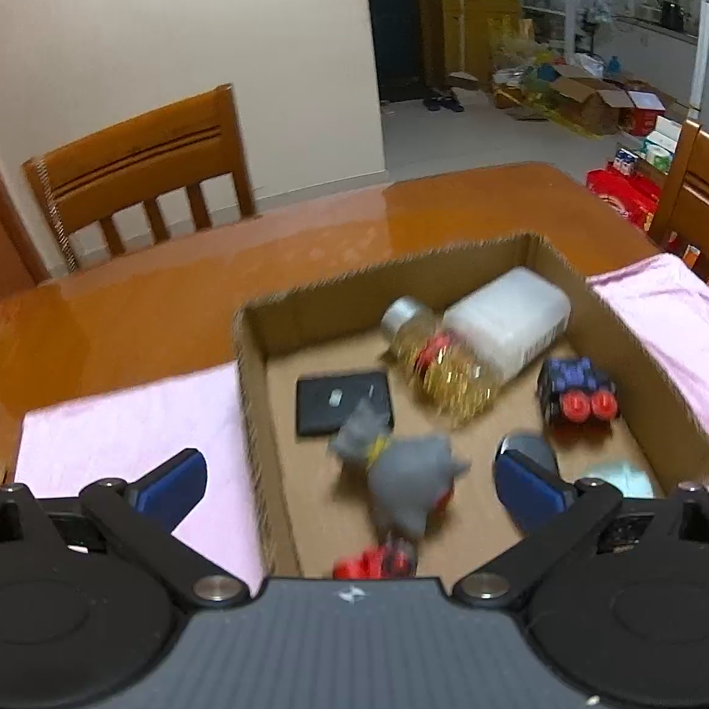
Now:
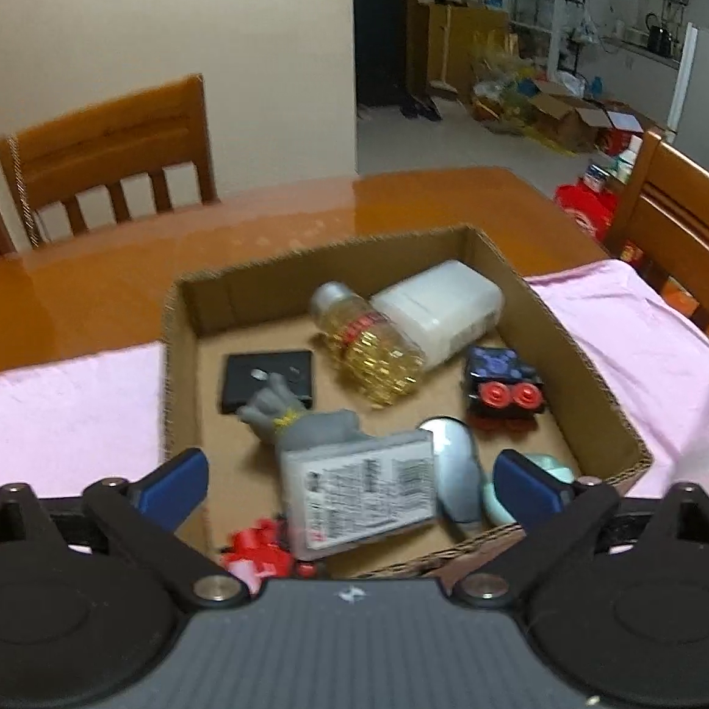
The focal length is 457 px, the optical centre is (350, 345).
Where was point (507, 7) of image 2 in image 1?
out of view
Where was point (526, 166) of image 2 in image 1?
[554, 153]
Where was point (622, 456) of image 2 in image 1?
[698, 460]
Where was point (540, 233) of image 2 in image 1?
[591, 231]
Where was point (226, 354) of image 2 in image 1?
[296, 379]
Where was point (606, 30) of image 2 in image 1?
[618, 9]
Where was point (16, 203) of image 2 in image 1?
[50, 227]
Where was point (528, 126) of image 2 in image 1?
[551, 111]
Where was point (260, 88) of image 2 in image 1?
[283, 92]
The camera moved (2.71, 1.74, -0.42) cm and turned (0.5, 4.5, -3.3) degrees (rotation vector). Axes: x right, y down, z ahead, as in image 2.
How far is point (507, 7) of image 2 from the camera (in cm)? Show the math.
Same point in image 1: out of view, so can't triangulate
Depth ≈ 292.7 cm
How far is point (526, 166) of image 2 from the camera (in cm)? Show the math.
Same point in image 1: (554, 153)
Lens distortion: too large to triangulate
Depth ≈ 242.4 cm
